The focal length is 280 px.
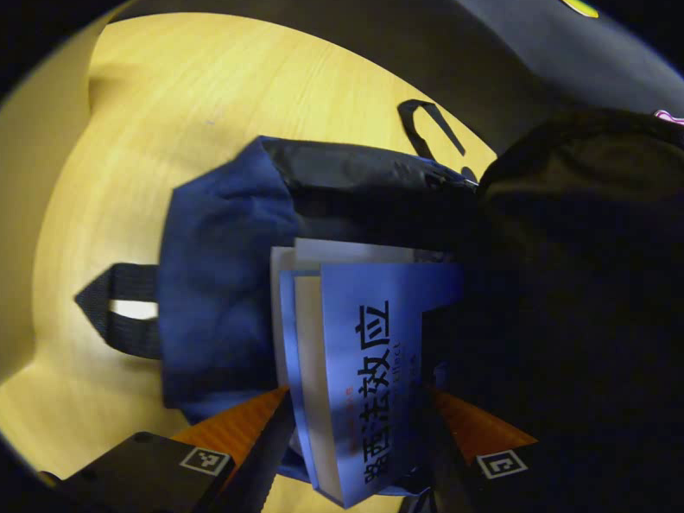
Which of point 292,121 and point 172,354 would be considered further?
point 292,121

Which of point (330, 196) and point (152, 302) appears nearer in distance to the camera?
point (152, 302)

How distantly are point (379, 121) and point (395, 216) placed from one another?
168 mm

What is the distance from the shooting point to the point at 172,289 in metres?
0.142

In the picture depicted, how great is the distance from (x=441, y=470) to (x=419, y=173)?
0.225 m

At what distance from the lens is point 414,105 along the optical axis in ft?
1.108

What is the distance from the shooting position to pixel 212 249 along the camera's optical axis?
15.8 centimetres

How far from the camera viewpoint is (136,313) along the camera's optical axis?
0.136 meters

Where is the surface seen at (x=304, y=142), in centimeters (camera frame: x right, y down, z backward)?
(-3.0, -9.8, -19.2)

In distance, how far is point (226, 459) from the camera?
0.196 feet

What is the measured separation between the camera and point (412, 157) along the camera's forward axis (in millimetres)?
212

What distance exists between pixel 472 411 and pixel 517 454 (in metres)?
0.046

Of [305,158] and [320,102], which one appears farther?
[320,102]

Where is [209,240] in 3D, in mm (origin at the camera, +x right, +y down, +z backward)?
(-82, -13, -158)

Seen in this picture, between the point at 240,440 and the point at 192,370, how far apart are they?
0.082 metres

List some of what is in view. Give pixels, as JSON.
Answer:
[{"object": "blue book", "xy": [376, 354]}, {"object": "white book", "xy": [297, 255]}]

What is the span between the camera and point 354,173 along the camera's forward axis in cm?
19.9

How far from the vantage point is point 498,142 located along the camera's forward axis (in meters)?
0.457
